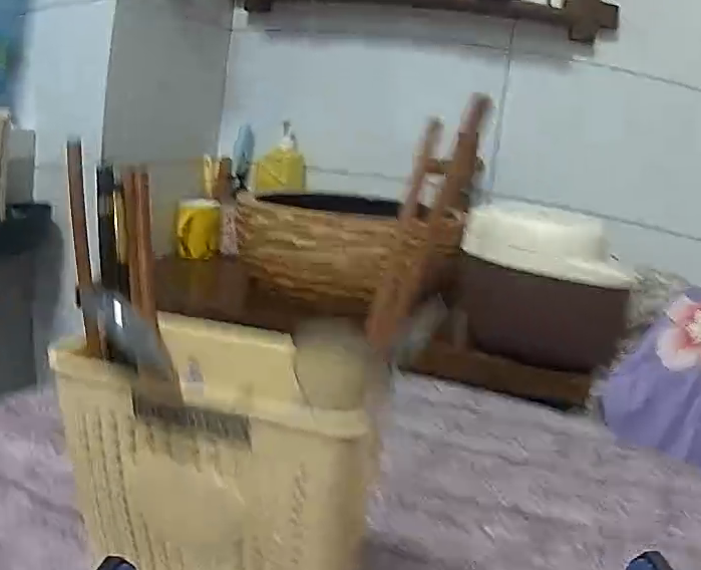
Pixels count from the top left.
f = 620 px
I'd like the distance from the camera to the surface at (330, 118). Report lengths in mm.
1237 mm
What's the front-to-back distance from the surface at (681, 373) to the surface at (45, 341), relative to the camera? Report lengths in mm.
369 mm
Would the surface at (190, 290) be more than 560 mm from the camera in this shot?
yes
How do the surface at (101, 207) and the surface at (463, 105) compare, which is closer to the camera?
the surface at (101, 207)
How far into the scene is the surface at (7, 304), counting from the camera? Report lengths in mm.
969 mm
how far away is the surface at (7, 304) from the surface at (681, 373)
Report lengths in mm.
1056 mm
